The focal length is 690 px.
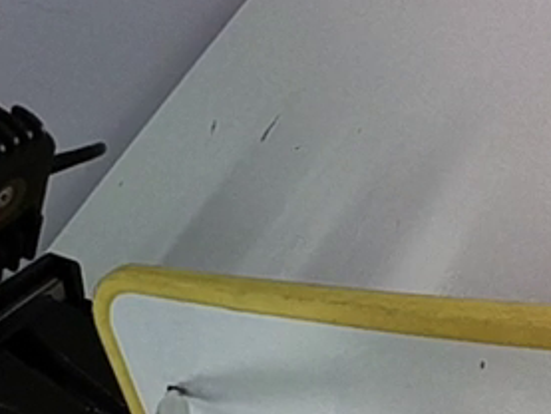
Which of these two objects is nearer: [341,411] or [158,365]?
[341,411]

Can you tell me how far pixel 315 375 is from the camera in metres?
0.131

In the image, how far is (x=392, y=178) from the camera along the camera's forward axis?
42.5cm

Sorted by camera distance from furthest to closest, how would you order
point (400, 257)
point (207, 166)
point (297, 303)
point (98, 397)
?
point (207, 166)
point (400, 257)
point (98, 397)
point (297, 303)

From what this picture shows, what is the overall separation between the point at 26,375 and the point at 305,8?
1.569 ft

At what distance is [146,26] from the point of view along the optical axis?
632mm

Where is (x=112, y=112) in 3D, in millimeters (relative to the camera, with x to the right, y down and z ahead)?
(-153, -89, 628)

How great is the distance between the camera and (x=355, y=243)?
0.410 metres

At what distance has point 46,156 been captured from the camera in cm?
18.7

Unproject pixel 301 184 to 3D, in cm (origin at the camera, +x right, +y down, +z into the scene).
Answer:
(1.8, -1.5, 46.7)

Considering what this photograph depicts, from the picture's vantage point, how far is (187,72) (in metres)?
0.676

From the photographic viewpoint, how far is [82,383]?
20.6cm

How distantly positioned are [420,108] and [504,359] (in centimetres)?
36.4

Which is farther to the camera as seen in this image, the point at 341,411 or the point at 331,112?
the point at 331,112

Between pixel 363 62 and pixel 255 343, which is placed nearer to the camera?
pixel 255 343

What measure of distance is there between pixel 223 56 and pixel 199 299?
510 mm

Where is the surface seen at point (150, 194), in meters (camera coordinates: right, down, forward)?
(-0.102, -0.010, 0.554)

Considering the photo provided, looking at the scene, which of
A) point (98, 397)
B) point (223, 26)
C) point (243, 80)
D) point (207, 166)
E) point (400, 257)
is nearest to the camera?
point (98, 397)

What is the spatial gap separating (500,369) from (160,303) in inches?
3.14

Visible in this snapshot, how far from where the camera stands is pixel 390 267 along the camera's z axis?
0.387 metres

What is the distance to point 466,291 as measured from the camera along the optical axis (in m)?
0.350

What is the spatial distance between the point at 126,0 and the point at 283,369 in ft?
1.786

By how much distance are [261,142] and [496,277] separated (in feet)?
0.762
